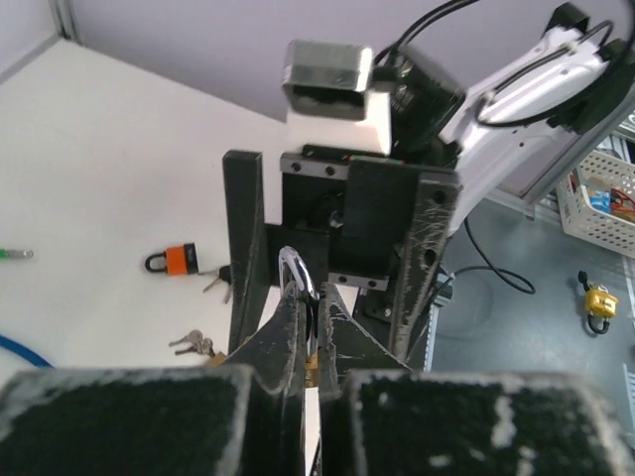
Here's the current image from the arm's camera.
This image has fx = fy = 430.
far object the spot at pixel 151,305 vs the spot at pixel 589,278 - the spot at pixel 589,278
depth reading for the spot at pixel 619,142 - 1095 millimetres
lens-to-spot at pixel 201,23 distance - 803 millimetres
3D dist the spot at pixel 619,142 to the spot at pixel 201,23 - 1055 millimetres
